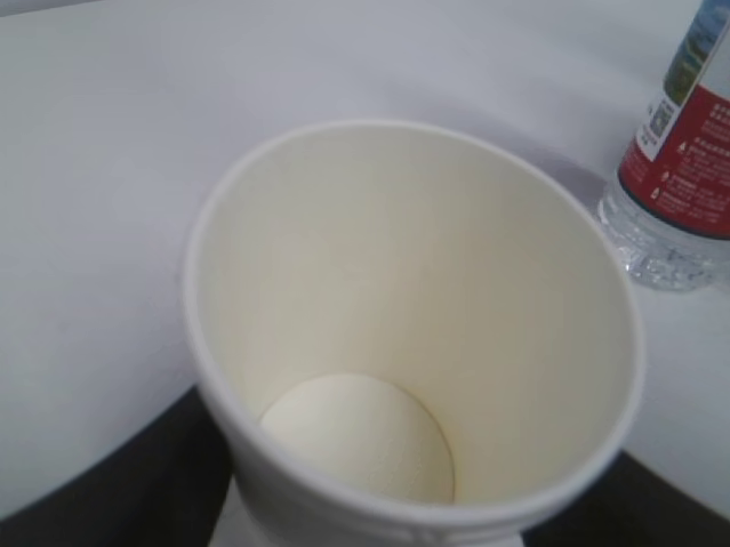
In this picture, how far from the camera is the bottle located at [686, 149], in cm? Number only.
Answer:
20.7
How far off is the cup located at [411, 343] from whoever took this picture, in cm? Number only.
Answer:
14.9
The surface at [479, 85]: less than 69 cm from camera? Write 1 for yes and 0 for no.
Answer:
1
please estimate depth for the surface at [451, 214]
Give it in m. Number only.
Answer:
0.117
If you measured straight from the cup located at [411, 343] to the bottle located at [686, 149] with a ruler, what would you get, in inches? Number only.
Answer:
5.4
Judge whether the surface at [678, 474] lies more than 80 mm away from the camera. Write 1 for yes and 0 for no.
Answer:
1
